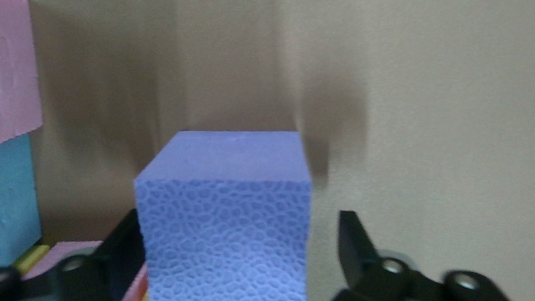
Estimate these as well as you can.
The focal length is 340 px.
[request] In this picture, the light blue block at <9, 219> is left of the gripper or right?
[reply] left
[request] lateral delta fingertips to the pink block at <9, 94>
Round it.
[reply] left by 10 cm
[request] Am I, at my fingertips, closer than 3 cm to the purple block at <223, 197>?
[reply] no
